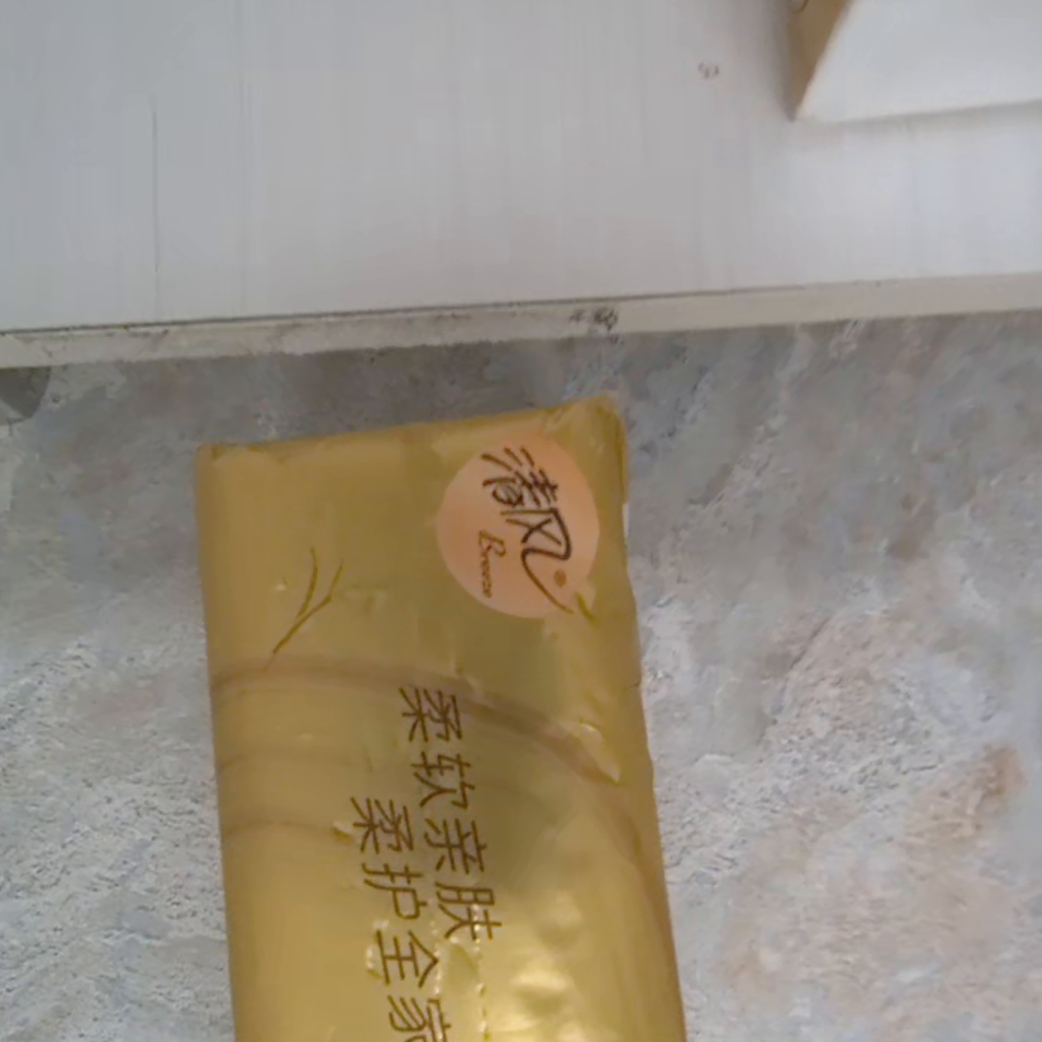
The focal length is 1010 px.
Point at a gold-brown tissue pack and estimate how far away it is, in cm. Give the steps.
Pixel: (459, 1005)
Endpoints: (227, 905), (661, 858)
Size in pixels = √((661 - 227)² + (905 - 858)²) = 437 px
True size ≈ 7.8 cm
Distance = focal length · true size / size in pixels = 1010 · 7.8 / 437 = 18.0 cm
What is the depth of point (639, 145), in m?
0.195
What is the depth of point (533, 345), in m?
0.257
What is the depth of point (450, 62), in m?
0.193
